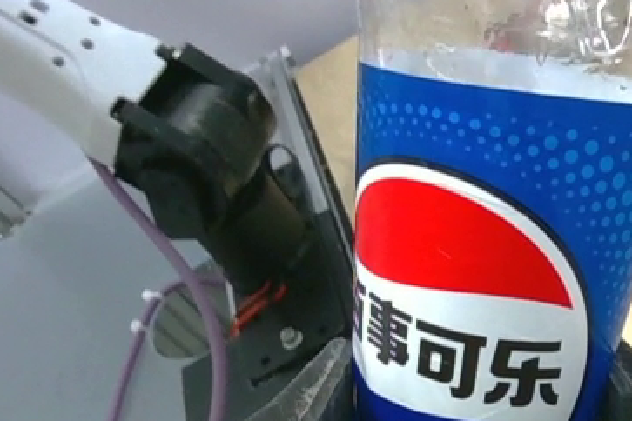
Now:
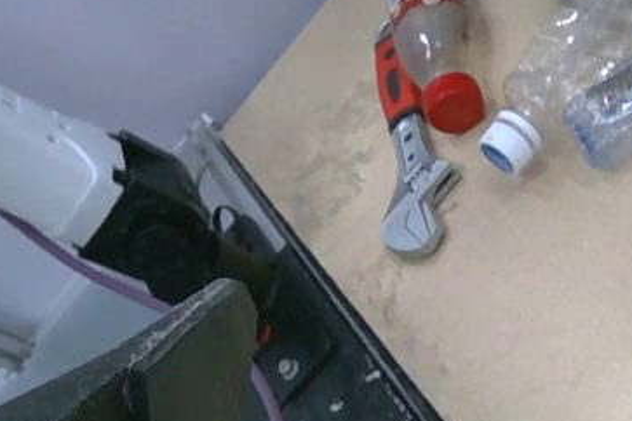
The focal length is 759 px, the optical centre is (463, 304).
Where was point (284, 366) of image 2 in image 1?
[287, 334]
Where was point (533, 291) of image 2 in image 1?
hidden
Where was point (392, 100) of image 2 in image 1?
hidden
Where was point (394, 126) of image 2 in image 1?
hidden
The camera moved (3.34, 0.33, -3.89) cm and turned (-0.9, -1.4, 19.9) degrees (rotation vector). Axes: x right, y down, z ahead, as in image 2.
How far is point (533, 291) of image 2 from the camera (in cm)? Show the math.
In image 1: hidden, so can't triangulate
Depth by eye: about 42.8 cm
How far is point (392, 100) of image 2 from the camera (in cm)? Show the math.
In image 1: hidden, so can't triangulate
Depth by eye: about 55.9 cm
